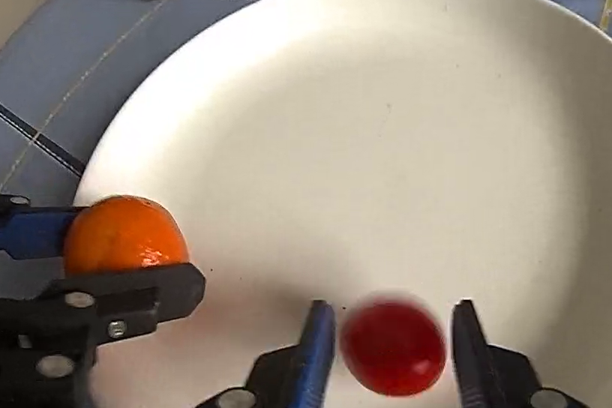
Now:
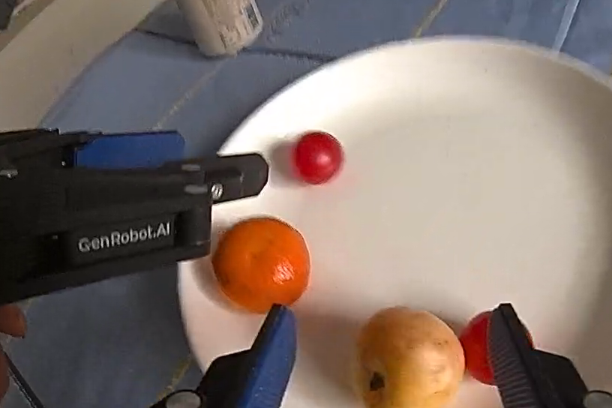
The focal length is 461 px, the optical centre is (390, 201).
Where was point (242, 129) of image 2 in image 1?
[156, 74]
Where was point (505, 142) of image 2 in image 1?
[461, 95]
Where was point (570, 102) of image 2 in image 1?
[545, 50]
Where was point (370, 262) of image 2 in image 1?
[281, 238]
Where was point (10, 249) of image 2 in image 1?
moved
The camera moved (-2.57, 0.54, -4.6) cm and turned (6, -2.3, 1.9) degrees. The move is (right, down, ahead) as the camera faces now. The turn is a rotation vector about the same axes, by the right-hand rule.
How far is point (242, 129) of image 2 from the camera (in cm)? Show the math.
In image 1: (156, 74)
Lens distortion: too large to triangulate
Depth by eye ≈ 26.0 cm
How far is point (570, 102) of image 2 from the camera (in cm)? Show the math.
In image 1: (545, 50)
Lens distortion: too large to triangulate
Depth by eye ≈ 25.0 cm
